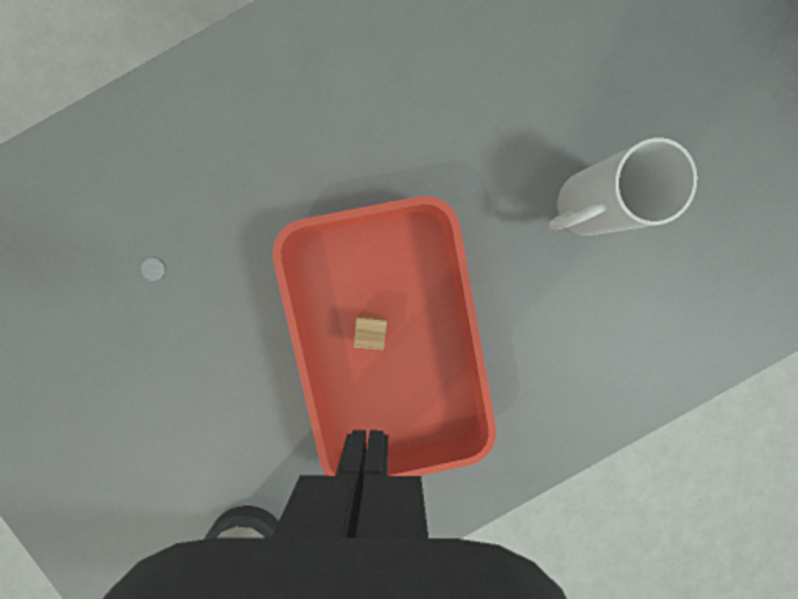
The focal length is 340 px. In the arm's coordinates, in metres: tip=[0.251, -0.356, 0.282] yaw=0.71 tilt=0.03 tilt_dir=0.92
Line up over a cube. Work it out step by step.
Cube: pixel (370, 331)
Where the gripper would land: (377, 342)
Offset right in the picture ~ -0.007 m
Offset up in the picture ~ 0.012 m
Picture right, in the arm's axes = (cos(yaw), sin(yaw)) = (cos(0.71), sin(0.71)) = (0.758, 0.652)
Picture up, in the arm's axes = (-sin(yaw), cos(yaw)) = (-0.652, 0.758)
Move = offset right * picture right + offset up * picture up = -0.007 * (0.758, 0.652) + 0.012 * (-0.652, 0.758) = (-0.013, 0.005) m
New position = tip + move = (0.251, -0.356) + (-0.013, 0.005) = (0.238, -0.351) m
Length of the move = sqrt((-0.013)**2 + 0.005**2) = 0.014 m
Lined up before moving (within 0.02 m)? 0.014 < 0.02, so yes
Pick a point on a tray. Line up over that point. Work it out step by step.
Tray: pixel (418, 336)
Where the gripper would land: (377, 342)
Offset right in the picture ~ 0.048 m
Offset up in the picture ~ 0.000 m
Picture right, in the arm's axes = (cos(yaw), sin(yaw)) = (cos(0.71), sin(0.71)) = (0.758, 0.652)
Picture up, in the arm's axes = (-sin(yaw), cos(yaw)) = (-0.652, 0.758)
Move = offset right * picture right + offset up * picture up = 0.048 * (0.758, 0.652) + 0.000 * (-0.652, 0.758) = (0.036, 0.031) m
New position = tip + move = (0.251, -0.356) + (0.036, 0.031) = (0.287, -0.325) m
Length of the move = sqrt(0.036**2 + 0.031**2) = 0.048 m
Lined up before moving (within 0.02 m)? 0.048 >= 0.02, so no
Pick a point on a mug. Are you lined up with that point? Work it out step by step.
Mug: pixel (642, 187)
Where the gripper would land: (377, 342)
Offset right in the picture ~ 0.273 m
Offset up in the picture ~ 0.164 m
Picture right, in the arm's axes = (cos(yaw), sin(yaw)) = (cos(0.71), sin(0.71)) = (0.758, 0.652)
Picture up, in the arm's axes = (-sin(yaw), cos(yaw)) = (-0.652, 0.758)
Move = offset right * picture right + offset up * picture up = 0.273 * (0.758, 0.652) + 0.164 * (-0.652, 0.758) = (0.100, 0.302) m
New position = tip + move = (0.251, -0.356) + (0.100, 0.302) = (0.351, -0.054) m
Length of the move = sqrt(0.100**2 + 0.302**2) = 0.318 m
Lined up (within 0.02 m)? 0.318 >= 0.02, so no
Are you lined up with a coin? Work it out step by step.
Coin: pixel (153, 269)
Where the gripper would land: (377, 342)
Offset right in the picture ~ -0.245 m
Offset up in the picture ~ 0.072 m
Picture right, in the arm's axes = (cos(yaw), sin(yaw)) = (cos(0.71), sin(0.71)) = (0.758, 0.652)
Picture up, in the arm's axes = (-sin(yaw), cos(yaw)) = (-0.652, 0.758)
Move = offset right * picture right + offset up * picture up = -0.245 * (0.758, 0.652) + 0.072 * (-0.652, 0.758) = (-0.233, -0.105) m
New position = tip + move = (0.251, -0.356) + (-0.233, -0.105) = (0.018, -0.461) m
Length of the move = sqrt((-0.233)**2 + (-0.105)**2) = 0.256 m
Lined up (within 0.02 m)? 0.256 >= 0.02, so no
